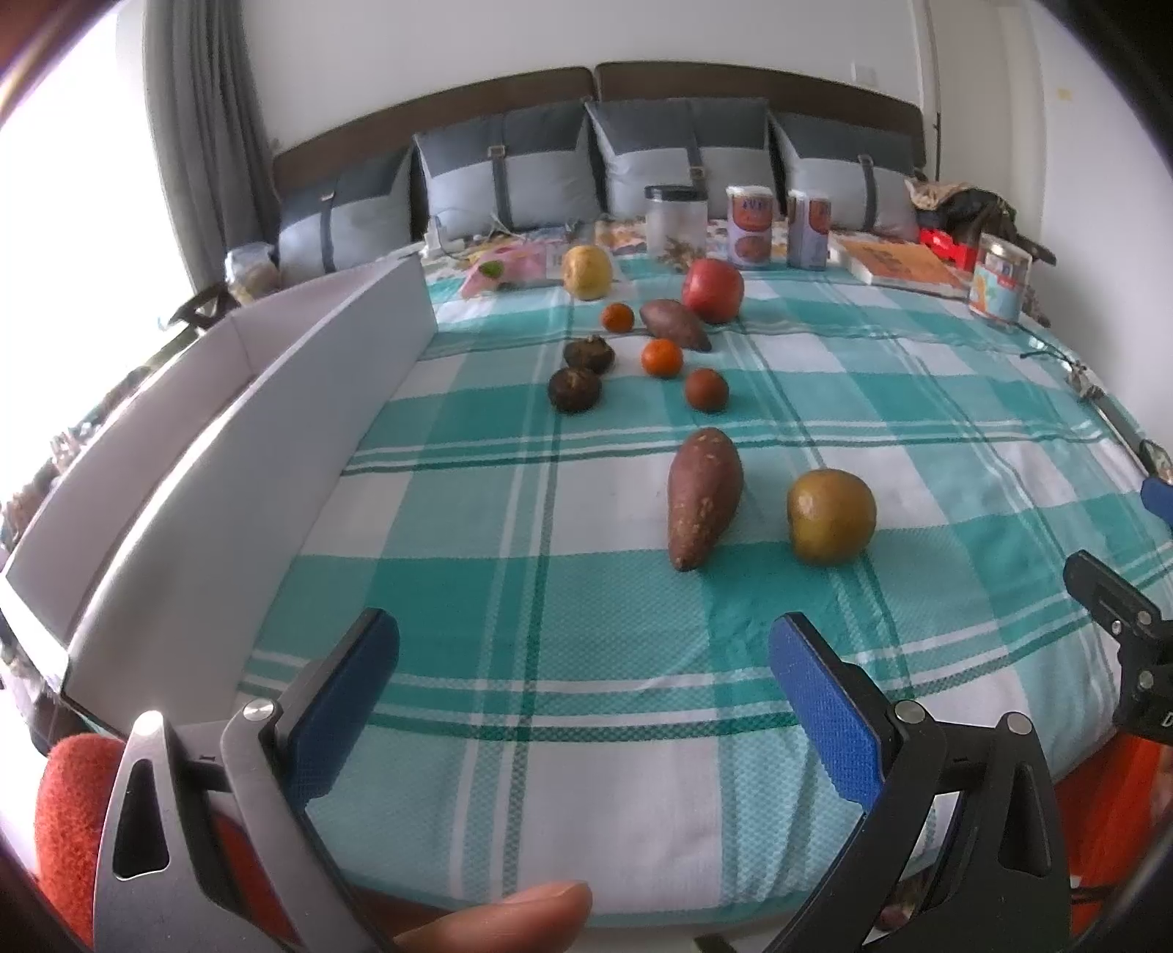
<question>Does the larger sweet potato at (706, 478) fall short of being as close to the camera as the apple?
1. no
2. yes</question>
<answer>1</answer>
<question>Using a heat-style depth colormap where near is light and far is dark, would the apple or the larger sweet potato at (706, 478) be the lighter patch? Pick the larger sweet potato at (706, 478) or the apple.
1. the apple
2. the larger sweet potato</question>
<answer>2</answer>
